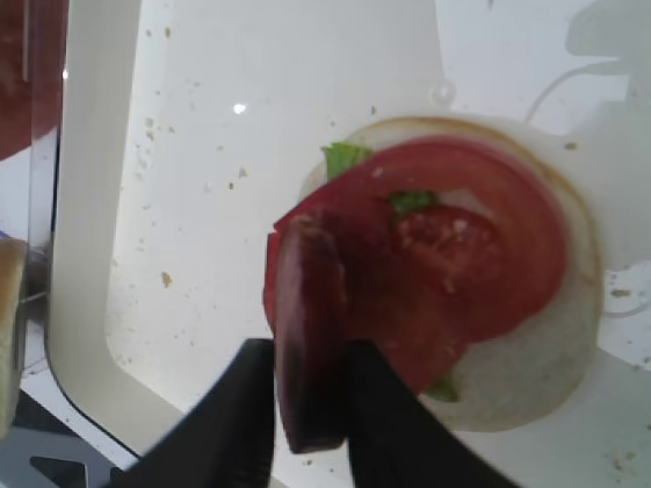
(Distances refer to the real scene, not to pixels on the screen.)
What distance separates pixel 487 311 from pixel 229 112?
0.362 feet

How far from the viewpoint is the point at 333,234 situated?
15.7 centimetres

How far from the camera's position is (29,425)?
1.294 feet

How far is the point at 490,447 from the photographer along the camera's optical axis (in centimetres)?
18.7

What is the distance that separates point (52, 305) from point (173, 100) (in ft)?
0.346

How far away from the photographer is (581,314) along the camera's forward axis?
0.147 m

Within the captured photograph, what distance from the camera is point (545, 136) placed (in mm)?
151

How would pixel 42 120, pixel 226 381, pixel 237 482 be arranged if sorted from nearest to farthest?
1. pixel 237 482
2. pixel 226 381
3. pixel 42 120

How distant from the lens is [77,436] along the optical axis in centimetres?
42.7

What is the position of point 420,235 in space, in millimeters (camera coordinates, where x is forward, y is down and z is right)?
(150, -2, 25)

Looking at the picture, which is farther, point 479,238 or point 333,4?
point 333,4

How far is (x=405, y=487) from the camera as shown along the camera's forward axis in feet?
0.233

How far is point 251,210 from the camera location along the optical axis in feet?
0.673

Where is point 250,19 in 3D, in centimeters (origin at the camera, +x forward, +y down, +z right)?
(18.2, -7.3, -2.5)

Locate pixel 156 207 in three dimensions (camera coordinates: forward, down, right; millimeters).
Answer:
(228, -15, -69)

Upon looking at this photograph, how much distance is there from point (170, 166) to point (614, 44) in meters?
0.153

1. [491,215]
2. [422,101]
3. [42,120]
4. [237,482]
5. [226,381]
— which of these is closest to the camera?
[237,482]

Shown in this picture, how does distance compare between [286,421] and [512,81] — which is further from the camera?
[512,81]

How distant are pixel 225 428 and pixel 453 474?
0.105 ft

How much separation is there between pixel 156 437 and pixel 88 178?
114 millimetres

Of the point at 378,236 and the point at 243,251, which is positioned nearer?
the point at 378,236

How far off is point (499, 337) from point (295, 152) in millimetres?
86

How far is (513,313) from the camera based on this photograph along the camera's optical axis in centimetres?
14.5
